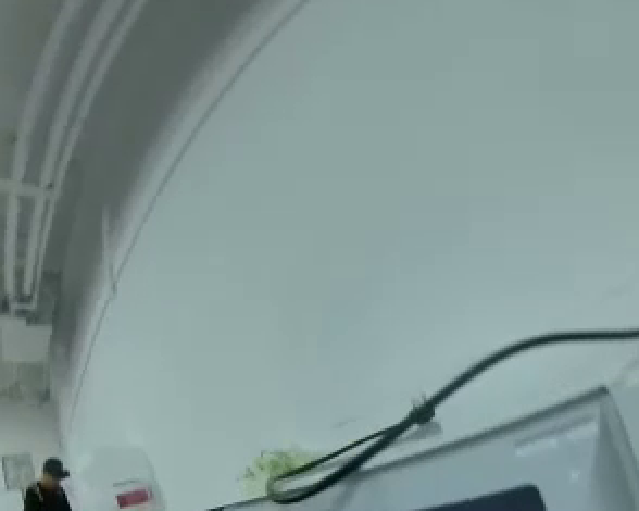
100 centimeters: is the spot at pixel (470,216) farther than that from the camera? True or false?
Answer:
false
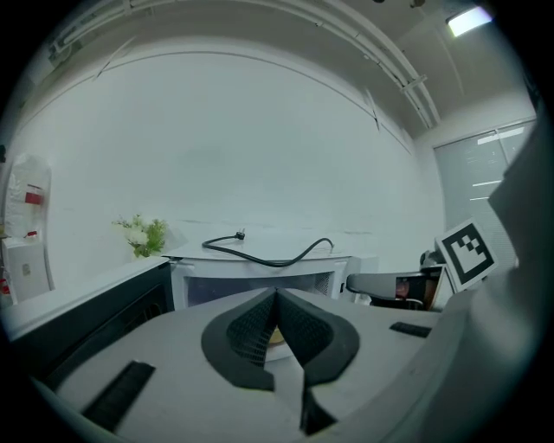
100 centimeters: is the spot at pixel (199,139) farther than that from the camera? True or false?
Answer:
false
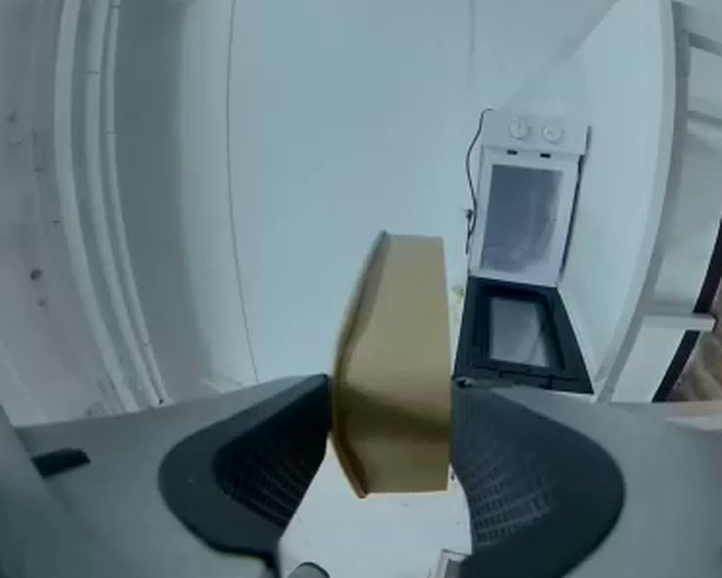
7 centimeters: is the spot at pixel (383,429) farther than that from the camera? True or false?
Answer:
true
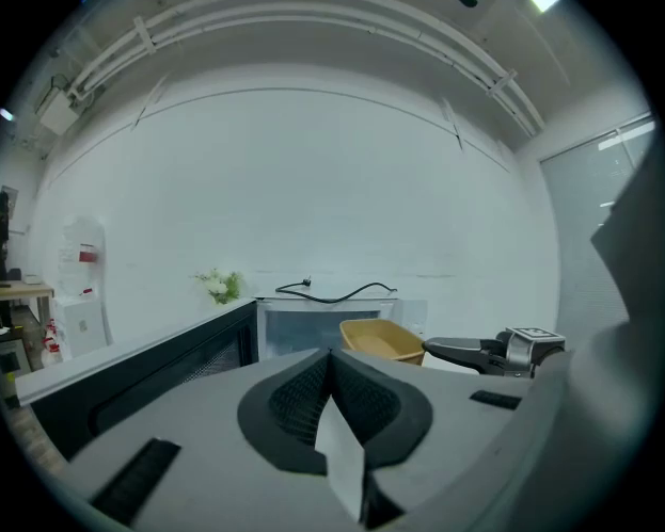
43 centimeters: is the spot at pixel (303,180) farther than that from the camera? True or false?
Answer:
true
